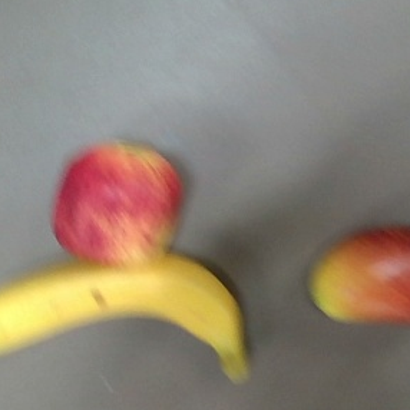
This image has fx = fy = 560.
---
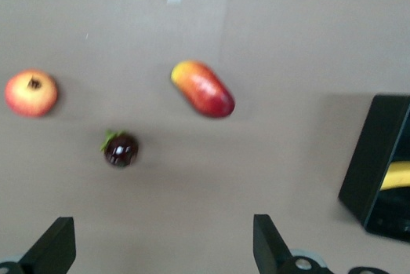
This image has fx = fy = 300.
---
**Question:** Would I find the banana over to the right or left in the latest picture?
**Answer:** Right.

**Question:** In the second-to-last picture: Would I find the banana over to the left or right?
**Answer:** Left.

